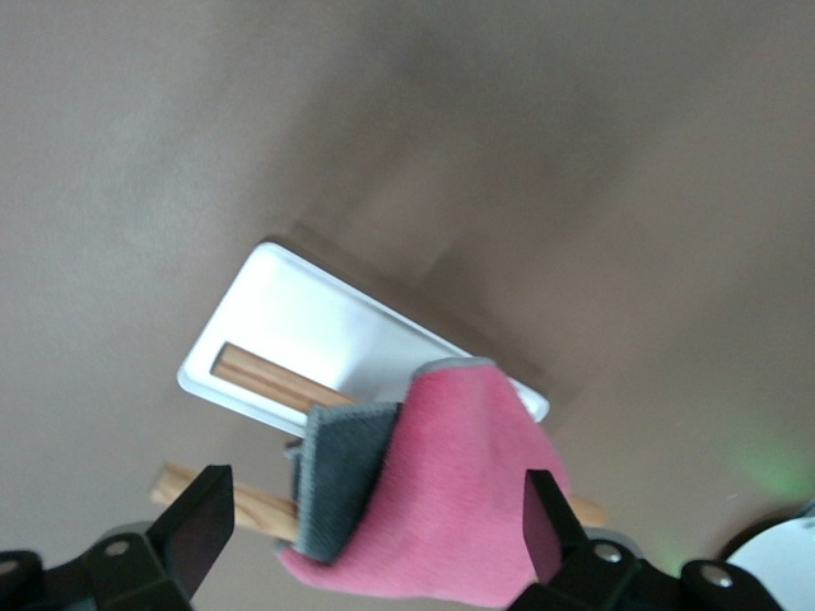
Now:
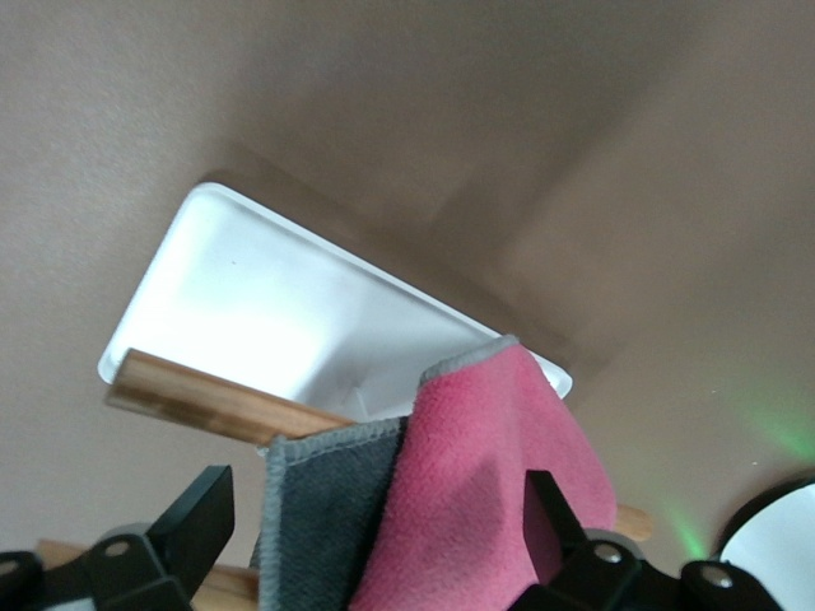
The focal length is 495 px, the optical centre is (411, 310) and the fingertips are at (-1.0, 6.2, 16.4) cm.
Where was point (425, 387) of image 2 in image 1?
[415, 380]
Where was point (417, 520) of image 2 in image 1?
[407, 467]
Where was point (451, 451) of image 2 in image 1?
[431, 422]
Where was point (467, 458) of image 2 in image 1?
[443, 430]
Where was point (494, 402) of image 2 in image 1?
[465, 396]
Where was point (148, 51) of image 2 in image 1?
[234, 157]
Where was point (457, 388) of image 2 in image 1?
[437, 382]
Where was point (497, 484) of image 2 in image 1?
[466, 452]
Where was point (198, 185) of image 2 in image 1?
[259, 244]
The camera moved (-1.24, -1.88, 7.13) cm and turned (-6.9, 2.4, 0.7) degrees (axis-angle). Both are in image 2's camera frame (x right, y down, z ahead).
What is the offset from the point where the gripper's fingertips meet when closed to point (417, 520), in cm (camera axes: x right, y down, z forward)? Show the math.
In image 1: (407, 467)
Lens distortion: small
Corrected for the turn = (407, 467) rotated by (6.9, -2.4, -0.7) degrees = (388, 404)
Shift in y = 404 − 520 = -116 px
Pixels from centre = 404 − 310 = 94 px
Depth = (focal length × move down − pixels from centre × move ahead) / shift = (495 × (-1.88) − 94 × 7.13) / (-116) = (-930.6 − 670.22) / (-116) = -1600.82 / (-116) = 13.8 cm
Right of the camera = (x − centre x) × depth / focal length = (417 − 411) × 13.8 / 495 = 0.2 cm
Down from the camera = (y − centre y) × depth / focal length = (520 − 310) × 13.8 / 495 = 5.9 cm
Offset = (right, down, depth) − fingertips = (0.2, 5.9, 13.8) − (-1.0, 6.2, 16.4) = (1.2, -0.3, -2.6) cm
Between the fingers? maybe
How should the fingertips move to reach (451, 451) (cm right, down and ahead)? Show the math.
In image 1: (431, 422)
Lens distortion: small
Corrected for the turn = (431, 422) rotated by (6.9, -2.4, -0.7) degrees = (411, 361)
Shift in y = 361 − 451 = -90 px
Pixels from centre = 361 − 310 = 51 px
Depth = (focal length × move down − pixels from centre × move ahead) / shift = (495 × (-1.88) − 51 × 7.13) / (-90) = (-930.6 − 363.63) / (-90) = -1294.23 / (-90) = 14.4 cm
Right of the camera = (x − centre x) × depth / focal length = (451 − 411) × 14.4 / 495 = 1.2 cm
Down from the camera = (y − centre y) × depth / focal length = (451 − 310) × 14.4 / 495 = 4.1 cm
Offset = (right, down, depth) − fingertips = (1.2, 4.1, 14.4) − (-1.0, 6.2, 16.4) = (2.2, -2.1, -2.0) cm
Between the fingers? no
